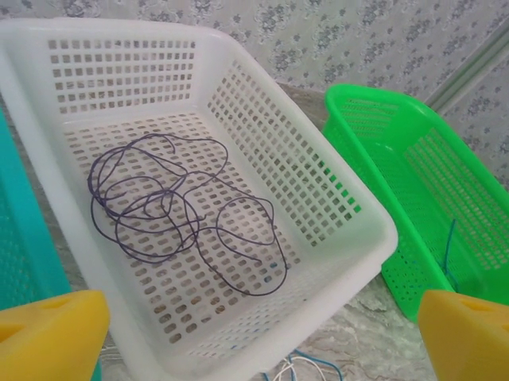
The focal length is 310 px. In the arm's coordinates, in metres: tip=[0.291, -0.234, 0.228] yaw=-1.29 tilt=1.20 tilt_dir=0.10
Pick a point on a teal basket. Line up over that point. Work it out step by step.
Teal basket: pixel (33, 275)
Where the gripper would land: below the picture
Offset right in the picture ~ -0.089 m
Offset up in the picture ~ 0.041 m
Picture right, in the arm's axes = (cos(yaw), sin(yaw)) = (cos(-1.29), sin(-1.29)) = (0.277, -0.961)
Picture up, in the arm's axes = (-sin(yaw), cos(yaw)) = (0.961, 0.277)
Move = offset right * picture right + offset up * picture up = -0.089 * (0.277, -0.961) + 0.041 * (0.961, 0.277) = (0.015, 0.097) m
New position = tip + move = (0.291, -0.234) + (0.015, 0.097) = (0.306, -0.137) m
Distance to move = sqrt(0.015**2 + 0.097**2) = 0.098 m
Lined up before the move (within 0.02 m)? 0.098 >= 0.02, so no
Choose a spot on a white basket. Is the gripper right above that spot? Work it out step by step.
White basket: pixel (89, 85)
Where the gripper would land: below the picture
Offset right in the picture ~ -0.137 m
Offset up in the picture ~ 0.275 m
Picture right, in the arm's axes = (cos(yaw), sin(yaw)) = (cos(-1.29), sin(-1.29)) = (0.277, -0.961)
Picture up, in the arm's axes = (-sin(yaw), cos(yaw)) = (0.961, 0.277)
Move = offset right * picture right + offset up * picture up = -0.137 * (0.277, -0.961) + 0.275 * (0.961, 0.277) = (0.226, 0.208) m
New position = tip + move = (0.291, -0.234) + (0.226, 0.208) = (0.517, -0.026) m
Distance to move = sqrt(0.226**2 + 0.208**2) = 0.307 m
Lined up (within 0.02 m)? 0.307 >= 0.02, so no
